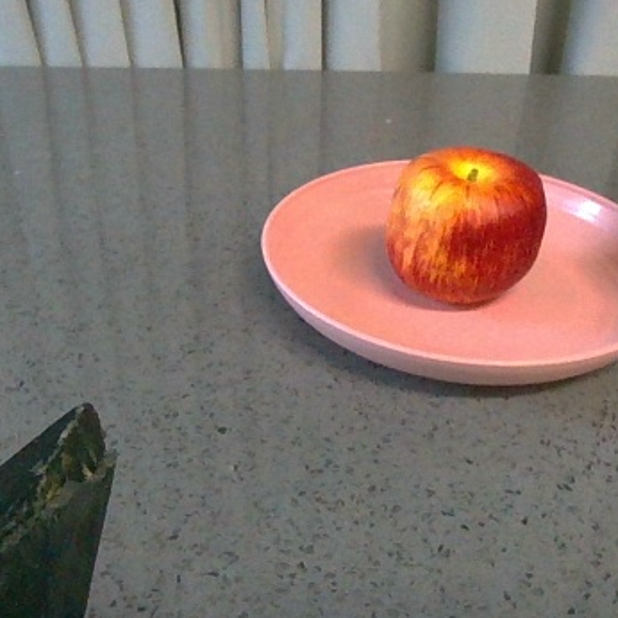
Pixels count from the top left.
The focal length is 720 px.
[request] fingertips to the plate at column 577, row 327 under 11 cm?
[reply] no
[request] how much further does the gripper need to advance to be level with the apple
[reply] 18.5 cm more.
[request] Before grasping the apple, should you move the gripper right?
[reply] yes
